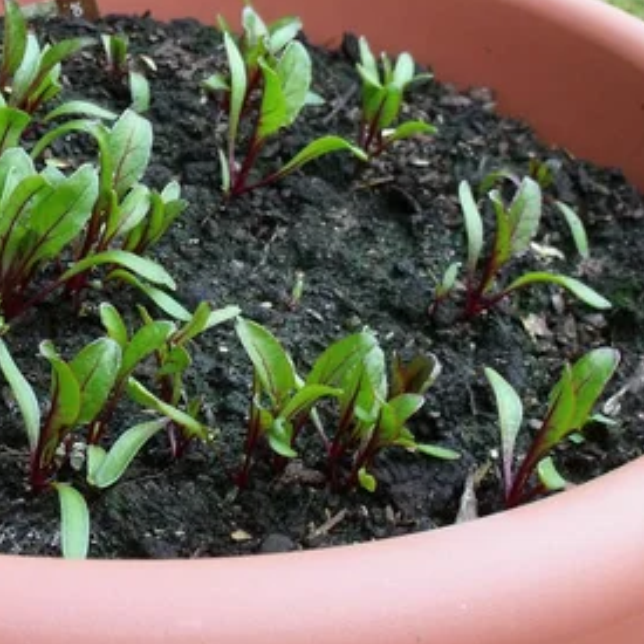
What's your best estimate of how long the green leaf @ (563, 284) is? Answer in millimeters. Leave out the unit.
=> 28
